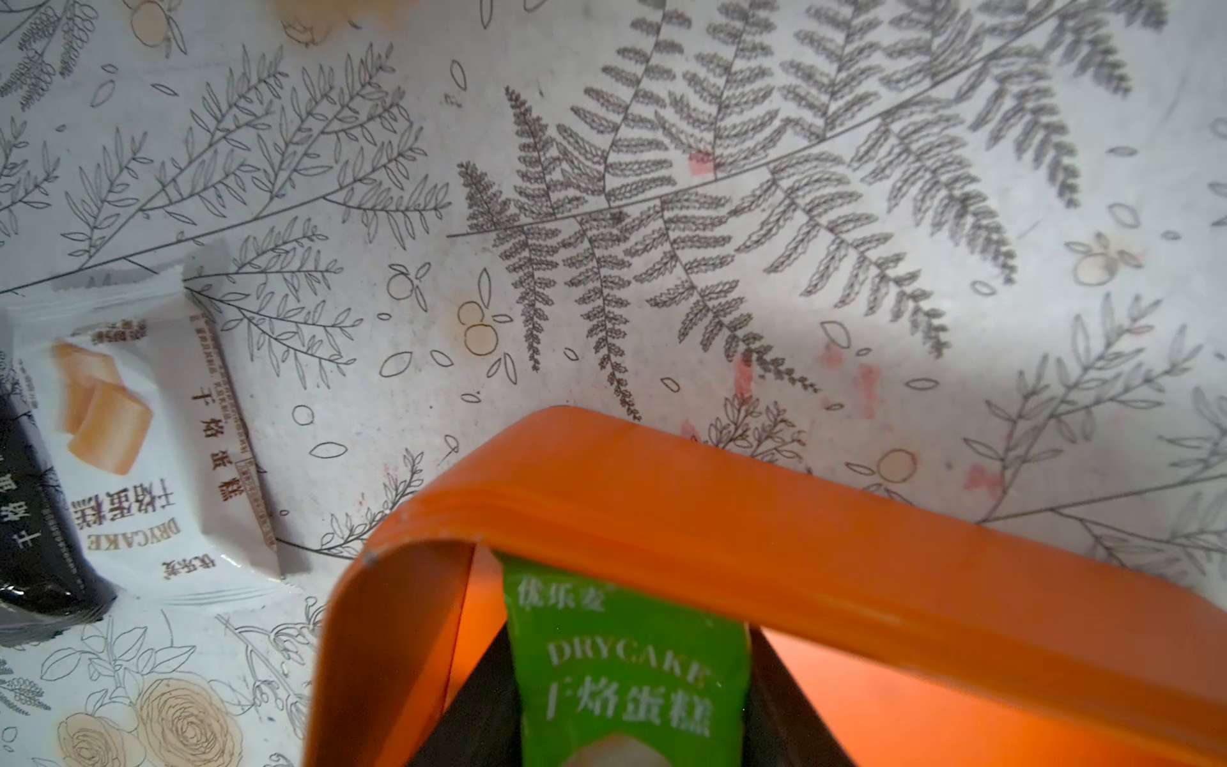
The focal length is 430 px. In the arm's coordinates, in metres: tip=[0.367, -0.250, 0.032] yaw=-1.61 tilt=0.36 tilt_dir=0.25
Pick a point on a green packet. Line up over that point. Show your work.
Green packet: at (632, 669)
Spot straight below the gripper: (621, 630)
Error right in the image ≈ 0.004 m
Error up in the image ≈ 0.014 m, after correcting for the viewing angle (in raw pixels, the point is below the landing spot)
Image right, in the arm's axes = (cos(yaw), sin(yaw)) = (cos(-1.61), sin(-1.61)) = (-0.039, -0.999)
Image up, in the arm's axes = (-sin(yaw), cos(yaw)) = (0.999, -0.039)
Move = error right · image right + error up · image up = 0.004 · (-0.039, -0.999) + 0.014 · (0.999, -0.039) = (0.014, -0.005) m
Goal = tip + move = (0.367, -0.250) + (0.014, -0.005) = (0.381, -0.255) m
Length of the move = √(0.014² + (-0.005)²) = 0.015 m
Lined up before the move (within 0.02 m)? 0.015 < 0.02, so yes
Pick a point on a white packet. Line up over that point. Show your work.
White packet: at (125, 381)
Spot straight below the gripper: (621, 630)
Error right in the image ≈ -0.122 m
Error up in the image ≈ 0.050 m
Image right, in the arm's axes = (cos(yaw), sin(yaw)) = (cos(-1.61), sin(-1.61)) = (-0.039, -0.999)
Image up, in the arm's axes = (-sin(yaw), cos(yaw)) = (0.999, -0.039)
Move = error right · image right + error up · image up = -0.122 · (-0.039, -0.999) + 0.050 · (0.999, -0.039) = (0.055, 0.120) m
Goal = tip + move = (0.367, -0.250) + (0.055, 0.120) = (0.422, -0.130) m
Length of the move = √(0.055² + 0.120²) = 0.132 m
Lined up before the move (within 0.02 m)? 0.132 ≥ 0.02, so no
